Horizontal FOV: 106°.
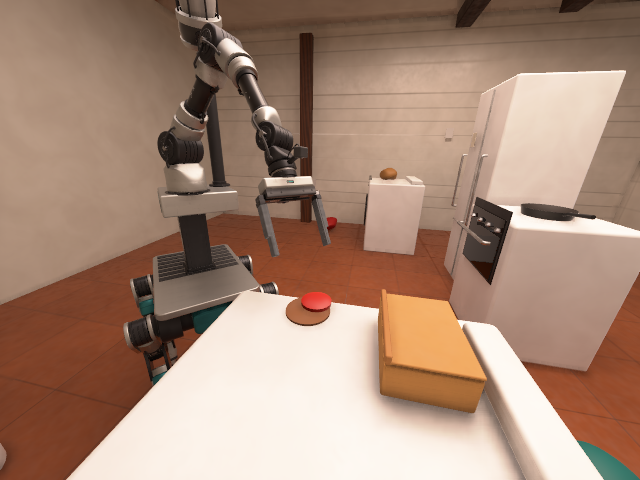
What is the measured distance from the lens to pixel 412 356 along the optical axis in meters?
0.35

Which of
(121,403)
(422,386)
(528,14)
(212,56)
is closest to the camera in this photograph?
(422,386)

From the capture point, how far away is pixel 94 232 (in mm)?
2514

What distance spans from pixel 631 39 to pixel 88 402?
19.583ft

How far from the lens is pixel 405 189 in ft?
9.00

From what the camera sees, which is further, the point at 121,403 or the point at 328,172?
the point at 328,172

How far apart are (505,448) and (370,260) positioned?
2555mm

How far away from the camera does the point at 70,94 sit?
7.264ft

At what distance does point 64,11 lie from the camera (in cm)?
212.0

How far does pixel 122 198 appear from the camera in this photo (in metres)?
2.77

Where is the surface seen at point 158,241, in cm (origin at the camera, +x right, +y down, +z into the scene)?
(-216.1, 2.0, 324.6)

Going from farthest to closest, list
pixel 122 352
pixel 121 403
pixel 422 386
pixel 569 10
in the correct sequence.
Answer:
pixel 569 10
pixel 122 352
pixel 121 403
pixel 422 386

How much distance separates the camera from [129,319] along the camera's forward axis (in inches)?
69.81

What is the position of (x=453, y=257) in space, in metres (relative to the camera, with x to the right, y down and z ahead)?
(1.358, 0.178, 2.466)

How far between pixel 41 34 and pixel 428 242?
4440 mm

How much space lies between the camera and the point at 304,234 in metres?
3.65

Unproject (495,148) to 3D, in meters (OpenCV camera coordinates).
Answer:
(1.318, -0.687, 1.821)

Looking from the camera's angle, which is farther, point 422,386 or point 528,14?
point 528,14

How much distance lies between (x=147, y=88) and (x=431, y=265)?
397.8cm

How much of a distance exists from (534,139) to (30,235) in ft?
13.15

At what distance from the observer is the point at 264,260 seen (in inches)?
108.84

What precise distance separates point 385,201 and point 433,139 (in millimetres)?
1578

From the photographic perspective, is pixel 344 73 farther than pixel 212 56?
Yes
